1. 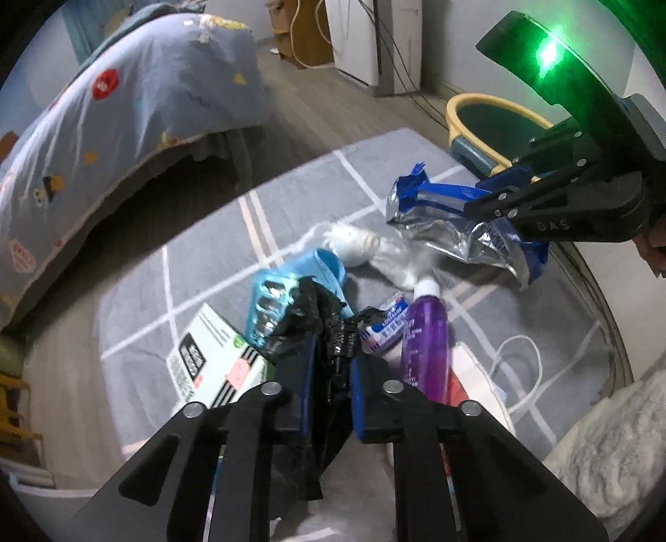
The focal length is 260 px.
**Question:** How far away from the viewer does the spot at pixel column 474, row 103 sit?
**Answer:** About 31.7 centimetres

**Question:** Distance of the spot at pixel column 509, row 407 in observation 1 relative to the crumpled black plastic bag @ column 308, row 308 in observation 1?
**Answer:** About 17.9 centimetres

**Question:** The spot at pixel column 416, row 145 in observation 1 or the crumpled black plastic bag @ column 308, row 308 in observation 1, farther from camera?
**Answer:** The spot at pixel column 416, row 145 in observation 1

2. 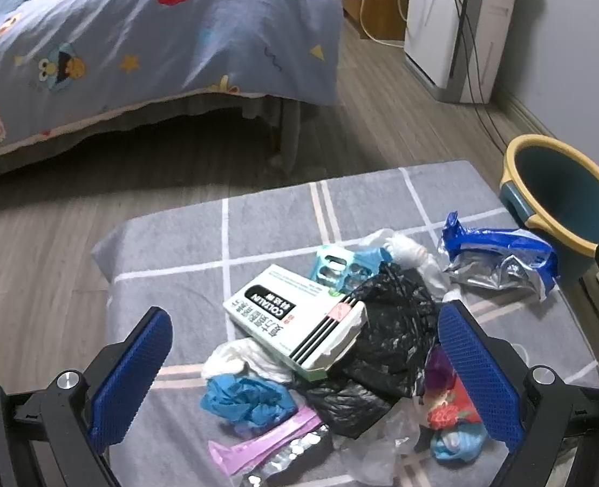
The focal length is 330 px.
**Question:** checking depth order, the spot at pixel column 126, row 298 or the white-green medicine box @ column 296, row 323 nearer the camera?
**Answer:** The white-green medicine box @ column 296, row 323

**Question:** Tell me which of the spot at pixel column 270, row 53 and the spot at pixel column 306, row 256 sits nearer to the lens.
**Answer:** The spot at pixel column 306, row 256

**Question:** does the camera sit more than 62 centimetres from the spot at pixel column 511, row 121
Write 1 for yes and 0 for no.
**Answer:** 1

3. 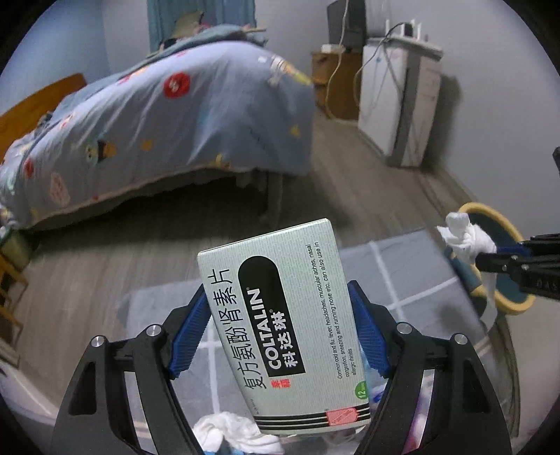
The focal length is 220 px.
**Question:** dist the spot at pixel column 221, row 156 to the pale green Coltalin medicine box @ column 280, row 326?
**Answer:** About 47.8 centimetres

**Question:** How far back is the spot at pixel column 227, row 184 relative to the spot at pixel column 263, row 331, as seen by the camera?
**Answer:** About 75.7 centimetres

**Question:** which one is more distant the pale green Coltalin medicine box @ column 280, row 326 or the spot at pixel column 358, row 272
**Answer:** The spot at pixel column 358, row 272

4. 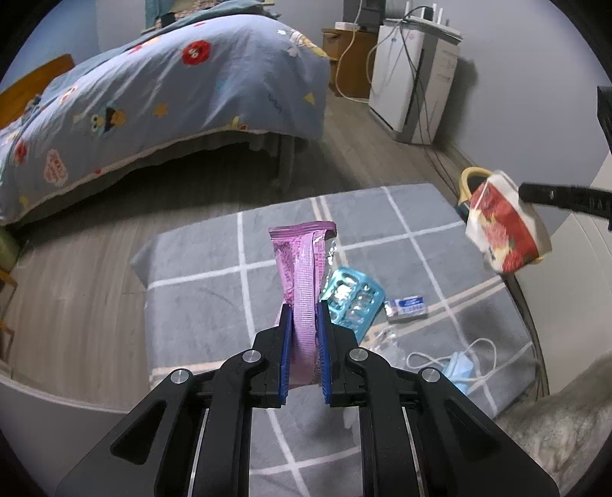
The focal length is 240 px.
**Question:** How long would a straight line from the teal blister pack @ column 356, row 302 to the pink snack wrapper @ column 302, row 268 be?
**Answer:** About 16.2 centimetres

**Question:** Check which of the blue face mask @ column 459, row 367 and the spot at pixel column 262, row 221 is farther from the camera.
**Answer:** The spot at pixel column 262, row 221

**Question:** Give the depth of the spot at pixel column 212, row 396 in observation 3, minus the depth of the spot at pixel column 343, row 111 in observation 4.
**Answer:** -96.6 centimetres

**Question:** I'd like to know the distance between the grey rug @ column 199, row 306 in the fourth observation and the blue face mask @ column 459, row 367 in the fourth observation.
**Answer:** About 31.3 centimetres

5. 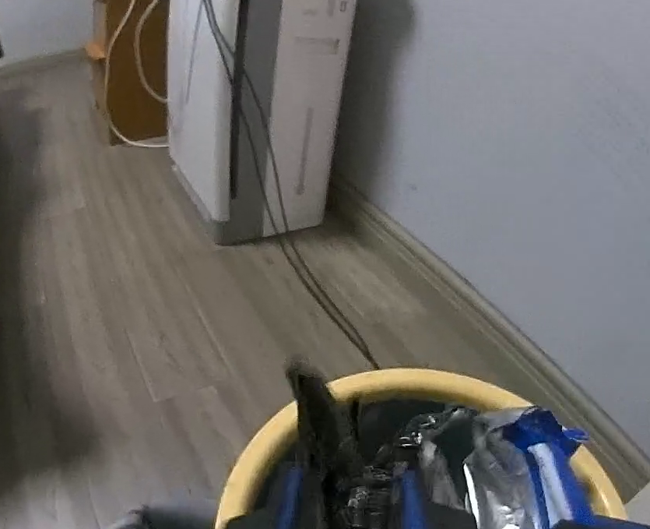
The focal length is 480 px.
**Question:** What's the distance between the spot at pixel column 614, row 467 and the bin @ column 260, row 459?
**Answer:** About 53.5 centimetres

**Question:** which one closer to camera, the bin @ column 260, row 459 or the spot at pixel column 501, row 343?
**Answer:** The bin @ column 260, row 459

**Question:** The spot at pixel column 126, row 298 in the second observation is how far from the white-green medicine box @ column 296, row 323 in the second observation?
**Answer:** About 20.4 centimetres

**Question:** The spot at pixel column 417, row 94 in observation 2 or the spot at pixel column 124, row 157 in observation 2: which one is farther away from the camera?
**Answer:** The spot at pixel column 417, row 94 in observation 2

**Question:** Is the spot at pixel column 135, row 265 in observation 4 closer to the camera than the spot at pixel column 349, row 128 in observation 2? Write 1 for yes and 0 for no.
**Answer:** 1

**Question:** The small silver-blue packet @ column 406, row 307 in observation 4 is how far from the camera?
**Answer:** About 26.0 centimetres

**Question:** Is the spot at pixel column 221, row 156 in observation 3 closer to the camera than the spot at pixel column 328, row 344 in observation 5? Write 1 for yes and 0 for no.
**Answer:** 1

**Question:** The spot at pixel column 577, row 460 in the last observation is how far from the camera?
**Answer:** About 27.3 centimetres

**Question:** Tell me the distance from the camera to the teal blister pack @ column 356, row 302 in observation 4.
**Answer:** About 26.6 centimetres

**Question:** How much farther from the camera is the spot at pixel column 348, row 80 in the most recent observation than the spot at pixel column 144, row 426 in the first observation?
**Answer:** 74.1 centimetres

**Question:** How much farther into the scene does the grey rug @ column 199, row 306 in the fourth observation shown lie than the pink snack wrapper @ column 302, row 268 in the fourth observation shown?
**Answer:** About 13.7 centimetres

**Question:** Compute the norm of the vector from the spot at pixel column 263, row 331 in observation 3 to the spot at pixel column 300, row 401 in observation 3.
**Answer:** About 4.0 centimetres

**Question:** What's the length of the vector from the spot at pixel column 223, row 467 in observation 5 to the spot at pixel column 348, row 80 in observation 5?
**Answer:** About 73.9 centimetres

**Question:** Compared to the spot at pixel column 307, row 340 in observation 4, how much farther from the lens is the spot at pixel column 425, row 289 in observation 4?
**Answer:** About 17.7 centimetres

